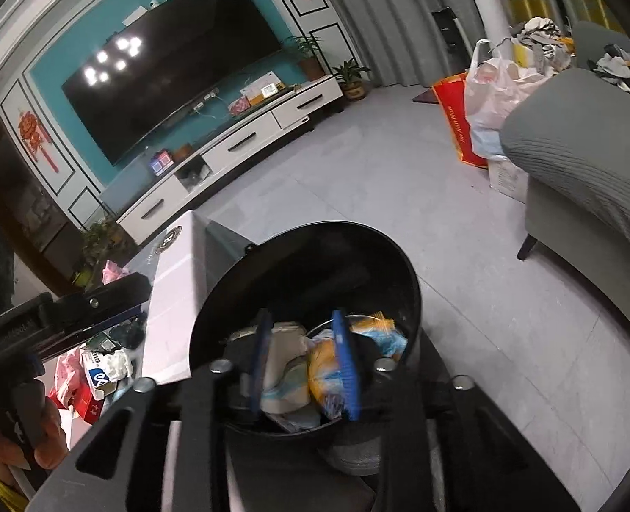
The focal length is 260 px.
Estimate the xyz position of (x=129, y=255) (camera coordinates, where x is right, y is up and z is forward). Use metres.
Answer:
(-1.378, -0.005, 1.584)

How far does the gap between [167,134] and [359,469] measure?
224.3 cm

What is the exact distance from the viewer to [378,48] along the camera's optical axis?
1.740 meters

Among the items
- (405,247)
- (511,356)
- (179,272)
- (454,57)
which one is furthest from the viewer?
(454,57)

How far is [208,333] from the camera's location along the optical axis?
0.841 ft

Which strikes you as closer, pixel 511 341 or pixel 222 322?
pixel 222 322

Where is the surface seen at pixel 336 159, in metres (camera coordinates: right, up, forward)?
(0.123, 0.528, 1.366)

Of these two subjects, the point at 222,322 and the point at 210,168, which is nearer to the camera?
the point at 222,322

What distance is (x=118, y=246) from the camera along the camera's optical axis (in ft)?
5.240

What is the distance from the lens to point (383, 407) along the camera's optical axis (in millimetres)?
67

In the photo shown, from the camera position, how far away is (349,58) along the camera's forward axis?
191.5 centimetres

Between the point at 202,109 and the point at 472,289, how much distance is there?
2106 millimetres

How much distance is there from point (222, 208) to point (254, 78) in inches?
45.45

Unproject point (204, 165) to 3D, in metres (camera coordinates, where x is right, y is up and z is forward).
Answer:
(-0.825, 0.679, 1.750)

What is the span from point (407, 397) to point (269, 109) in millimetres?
1990

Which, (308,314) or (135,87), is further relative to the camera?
(135,87)

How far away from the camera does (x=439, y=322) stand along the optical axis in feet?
1.842

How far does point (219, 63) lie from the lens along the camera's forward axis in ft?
4.974

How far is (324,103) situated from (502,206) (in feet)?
5.363

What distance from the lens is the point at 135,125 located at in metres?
1.471

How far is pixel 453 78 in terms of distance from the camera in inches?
29.20

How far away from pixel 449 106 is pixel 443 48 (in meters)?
1.130

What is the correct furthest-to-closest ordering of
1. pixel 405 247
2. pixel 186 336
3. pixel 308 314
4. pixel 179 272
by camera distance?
pixel 405 247 > pixel 179 272 > pixel 308 314 > pixel 186 336
